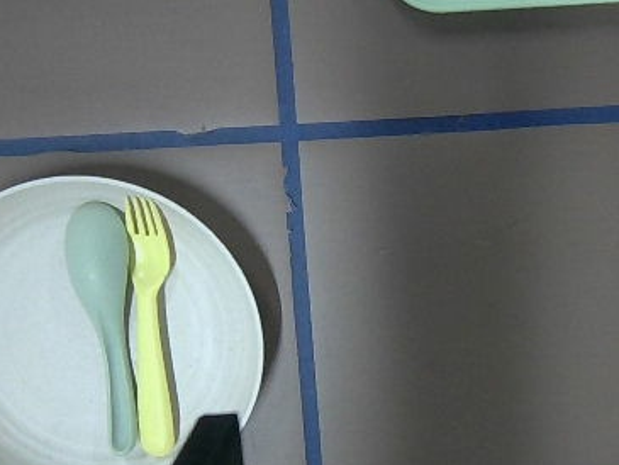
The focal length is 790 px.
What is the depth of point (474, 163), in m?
0.47
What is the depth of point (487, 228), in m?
0.48
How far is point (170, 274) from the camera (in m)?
0.47
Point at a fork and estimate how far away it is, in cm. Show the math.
Pixel: (155, 347)
Edges: (146, 198), (162, 457)
Apparent size = sqrt((162 - 146)^2 + (457 - 198)^2) = 259 px
True size ≈ 16.0 cm
Distance from the camera = focal length * true size / apparent size = 790 * 16.0 / 259 = 48.8 cm
